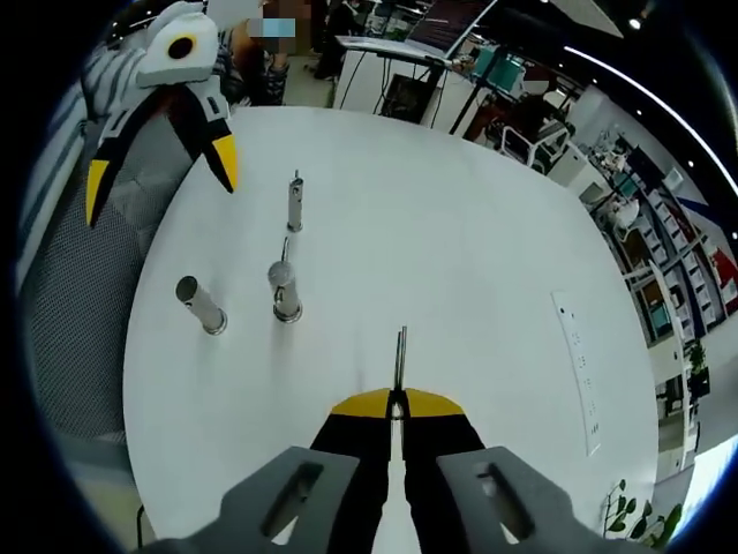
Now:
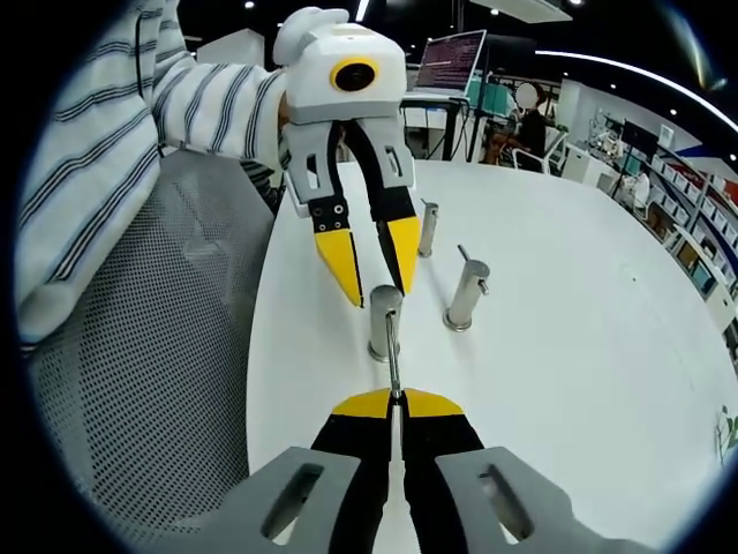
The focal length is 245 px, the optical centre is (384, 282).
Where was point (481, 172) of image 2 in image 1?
[435, 140]
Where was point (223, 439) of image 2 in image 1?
[115, 371]
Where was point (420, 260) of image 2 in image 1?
[289, 234]
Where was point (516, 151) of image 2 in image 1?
[507, 129]
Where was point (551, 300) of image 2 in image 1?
[421, 311]
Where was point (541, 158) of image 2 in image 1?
[531, 144]
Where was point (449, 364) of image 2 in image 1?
[262, 351]
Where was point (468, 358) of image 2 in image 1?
[283, 351]
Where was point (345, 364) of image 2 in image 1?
[184, 328]
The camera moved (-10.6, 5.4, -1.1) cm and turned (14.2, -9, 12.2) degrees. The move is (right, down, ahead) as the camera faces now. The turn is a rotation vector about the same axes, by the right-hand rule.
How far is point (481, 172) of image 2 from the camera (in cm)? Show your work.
Same point in image 1: (435, 140)
Lens distortion: too large to triangulate
Estimated depth ≈ 52.5 cm
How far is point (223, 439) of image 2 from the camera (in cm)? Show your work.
Same point in image 1: (115, 371)
Lens distortion: too large to triangulate
Estimated depth ≈ 13.8 cm
